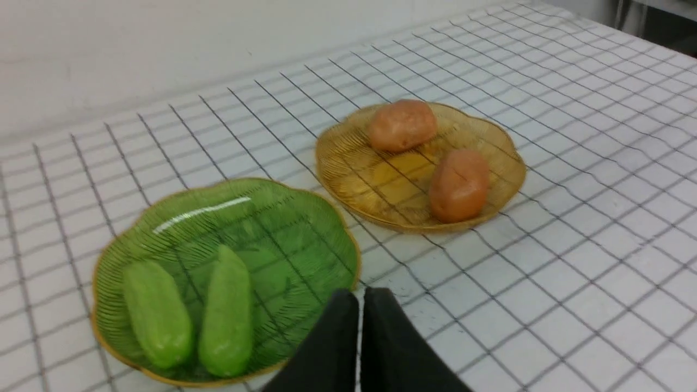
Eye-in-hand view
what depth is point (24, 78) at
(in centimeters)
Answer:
66.4 centimetres
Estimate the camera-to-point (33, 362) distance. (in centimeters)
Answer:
44.0 centimetres
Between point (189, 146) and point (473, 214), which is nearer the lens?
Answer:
point (473, 214)
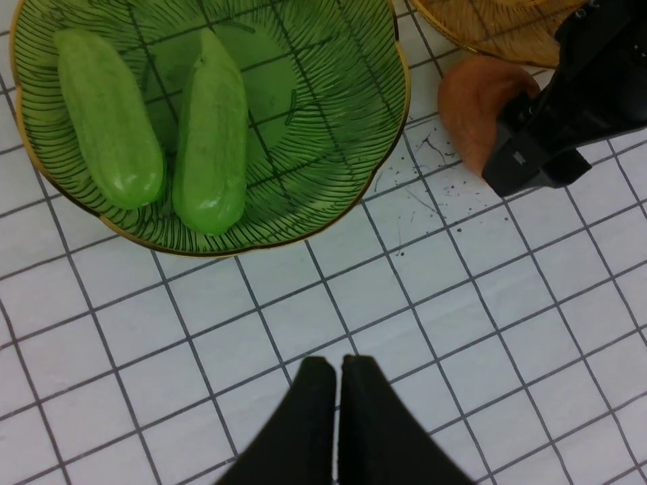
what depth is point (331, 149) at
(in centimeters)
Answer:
42.7 centimetres
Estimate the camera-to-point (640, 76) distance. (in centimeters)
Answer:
28.9 centimetres
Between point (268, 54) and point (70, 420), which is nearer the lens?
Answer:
point (70, 420)
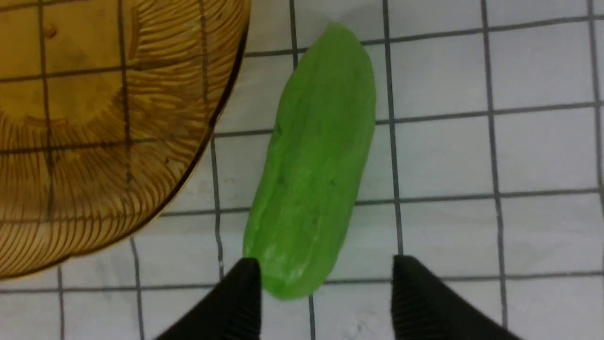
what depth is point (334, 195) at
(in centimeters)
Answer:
18.6 centimetres
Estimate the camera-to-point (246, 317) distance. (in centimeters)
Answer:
9.8 centimetres
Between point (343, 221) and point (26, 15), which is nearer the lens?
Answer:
point (343, 221)
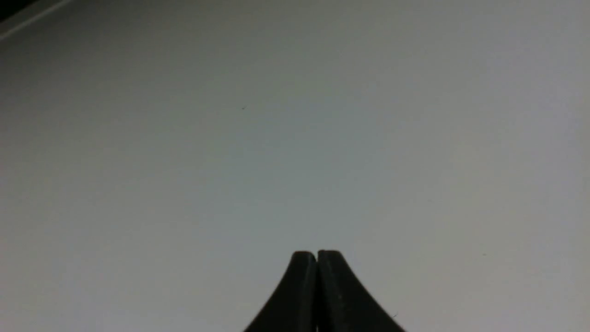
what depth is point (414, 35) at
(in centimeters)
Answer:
37.8 centimetres
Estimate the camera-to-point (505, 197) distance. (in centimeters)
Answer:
32.7 centimetres
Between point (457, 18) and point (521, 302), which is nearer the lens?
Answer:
point (521, 302)
